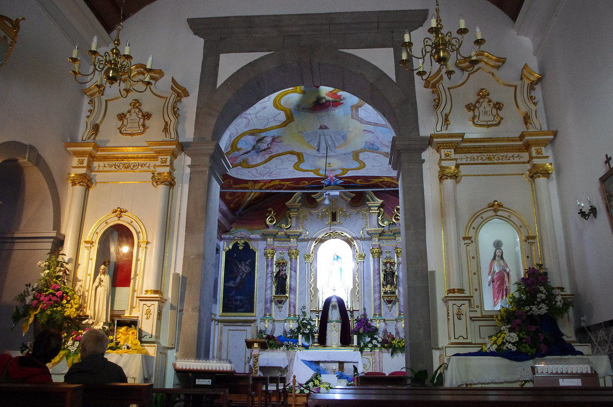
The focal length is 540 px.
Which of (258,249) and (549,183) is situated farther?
(258,249)

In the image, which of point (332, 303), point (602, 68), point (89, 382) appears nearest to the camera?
point (89, 382)

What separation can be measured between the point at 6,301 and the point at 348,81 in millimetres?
5945

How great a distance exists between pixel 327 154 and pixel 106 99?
19.8ft

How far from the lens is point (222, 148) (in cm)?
906

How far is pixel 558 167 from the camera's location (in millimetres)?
7422

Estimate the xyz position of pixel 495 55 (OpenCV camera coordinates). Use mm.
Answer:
(2901, -2269, 8344)

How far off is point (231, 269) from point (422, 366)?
358 inches

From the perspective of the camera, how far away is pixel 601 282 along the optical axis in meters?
6.22

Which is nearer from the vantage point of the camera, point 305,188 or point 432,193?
point 432,193

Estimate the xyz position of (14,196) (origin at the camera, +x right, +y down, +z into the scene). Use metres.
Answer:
(-4.12, -0.11, 7.67)

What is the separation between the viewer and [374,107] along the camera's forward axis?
891 centimetres

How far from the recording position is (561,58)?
7348 mm

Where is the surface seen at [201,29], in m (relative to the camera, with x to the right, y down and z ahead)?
(-1.71, -2.84, 8.88)

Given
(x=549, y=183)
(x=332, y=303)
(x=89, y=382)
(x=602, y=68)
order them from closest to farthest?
1. (x=89, y=382)
2. (x=602, y=68)
3. (x=549, y=183)
4. (x=332, y=303)

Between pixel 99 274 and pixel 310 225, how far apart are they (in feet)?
28.0

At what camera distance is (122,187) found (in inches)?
316

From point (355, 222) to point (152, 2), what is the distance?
8319 mm

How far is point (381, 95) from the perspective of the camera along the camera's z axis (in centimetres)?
834

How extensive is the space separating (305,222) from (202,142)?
7.72 metres

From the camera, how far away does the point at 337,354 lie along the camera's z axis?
1206cm

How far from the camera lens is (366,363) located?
13195 mm

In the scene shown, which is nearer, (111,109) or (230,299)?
(111,109)
